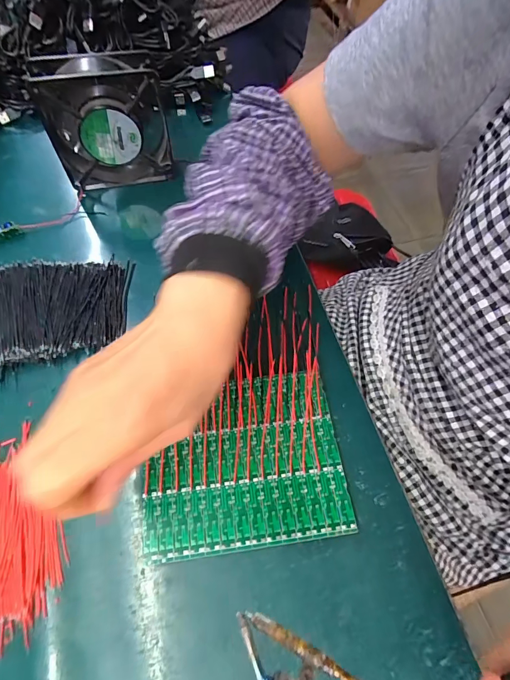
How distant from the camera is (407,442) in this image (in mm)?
345

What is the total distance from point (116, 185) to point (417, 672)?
523 millimetres

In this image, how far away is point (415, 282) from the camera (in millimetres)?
380

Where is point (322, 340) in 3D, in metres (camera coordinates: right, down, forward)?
(0.064, 0.001, 0.338)

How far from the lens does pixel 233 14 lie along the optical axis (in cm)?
84.2

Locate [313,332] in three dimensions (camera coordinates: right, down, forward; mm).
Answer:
(54, -7, 332)

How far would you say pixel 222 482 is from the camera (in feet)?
0.875

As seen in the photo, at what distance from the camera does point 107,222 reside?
1.532ft

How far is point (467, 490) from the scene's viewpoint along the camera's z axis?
0.324 metres

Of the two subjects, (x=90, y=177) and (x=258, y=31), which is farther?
(x=258, y=31)

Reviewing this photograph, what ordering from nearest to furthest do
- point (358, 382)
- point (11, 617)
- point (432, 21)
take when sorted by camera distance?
point (432, 21), point (11, 617), point (358, 382)

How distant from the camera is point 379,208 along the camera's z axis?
1.261 m

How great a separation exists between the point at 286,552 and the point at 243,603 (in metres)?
0.043

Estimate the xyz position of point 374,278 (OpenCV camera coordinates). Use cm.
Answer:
(15.8, -8.1, 46.7)

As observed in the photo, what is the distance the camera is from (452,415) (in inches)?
12.49

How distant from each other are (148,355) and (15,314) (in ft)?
0.702

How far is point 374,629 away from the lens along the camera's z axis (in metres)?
0.237

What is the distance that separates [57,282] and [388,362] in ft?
1.117

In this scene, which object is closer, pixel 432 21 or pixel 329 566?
pixel 432 21

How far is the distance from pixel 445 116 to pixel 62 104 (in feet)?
1.113

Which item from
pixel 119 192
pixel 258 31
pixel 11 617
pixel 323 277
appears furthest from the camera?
pixel 258 31

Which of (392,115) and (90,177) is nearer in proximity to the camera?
(392,115)

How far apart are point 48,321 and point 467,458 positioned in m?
0.394
